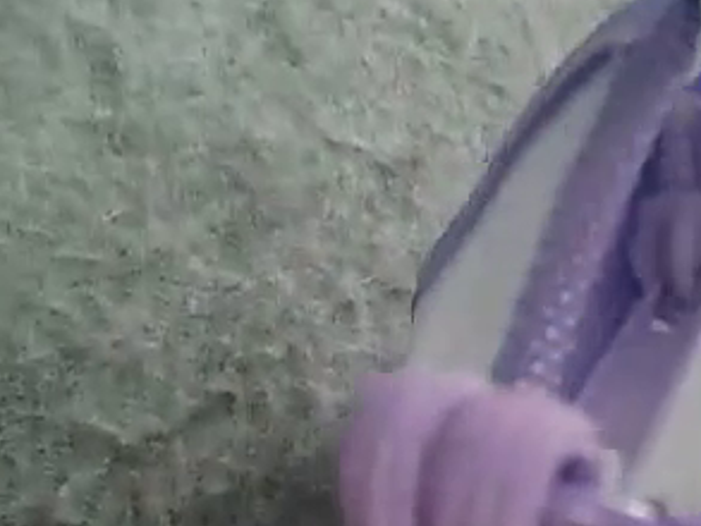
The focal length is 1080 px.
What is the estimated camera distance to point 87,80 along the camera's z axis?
264 mm

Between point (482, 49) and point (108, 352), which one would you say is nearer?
point (108, 352)

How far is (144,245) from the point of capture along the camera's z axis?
264 mm

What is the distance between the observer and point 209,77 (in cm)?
28.5

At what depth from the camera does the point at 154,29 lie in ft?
0.913

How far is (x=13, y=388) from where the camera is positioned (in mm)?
238

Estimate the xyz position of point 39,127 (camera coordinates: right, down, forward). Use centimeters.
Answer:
(-6.8, -2.9, 25.5)

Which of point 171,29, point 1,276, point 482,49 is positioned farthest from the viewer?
point 482,49

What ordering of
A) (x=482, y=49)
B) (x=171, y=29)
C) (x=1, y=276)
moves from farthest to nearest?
(x=482, y=49) > (x=171, y=29) > (x=1, y=276)

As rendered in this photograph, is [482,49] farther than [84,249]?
Yes

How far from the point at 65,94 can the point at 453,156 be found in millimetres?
121

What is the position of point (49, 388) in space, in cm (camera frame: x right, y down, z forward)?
(-6.4, 2.7, 24.3)

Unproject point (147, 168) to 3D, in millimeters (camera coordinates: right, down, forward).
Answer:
(-48, -22, 269)

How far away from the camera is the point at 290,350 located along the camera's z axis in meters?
0.283

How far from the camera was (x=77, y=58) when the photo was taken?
26.4 centimetres

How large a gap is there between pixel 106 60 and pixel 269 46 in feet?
0.157

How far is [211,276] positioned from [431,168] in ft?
0.283

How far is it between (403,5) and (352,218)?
7.3 cm

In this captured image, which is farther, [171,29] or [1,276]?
[171,29]

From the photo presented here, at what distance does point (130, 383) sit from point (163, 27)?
0.089 meters

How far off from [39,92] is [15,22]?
0.016 m

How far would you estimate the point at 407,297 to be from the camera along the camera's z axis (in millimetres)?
311

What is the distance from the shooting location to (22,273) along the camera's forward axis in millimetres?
245
